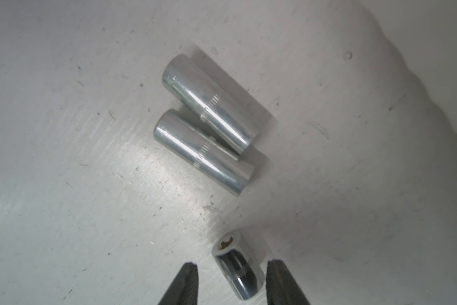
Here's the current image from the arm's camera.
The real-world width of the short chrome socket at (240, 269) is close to 0.018 m.
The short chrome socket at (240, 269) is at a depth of 0.104 m.
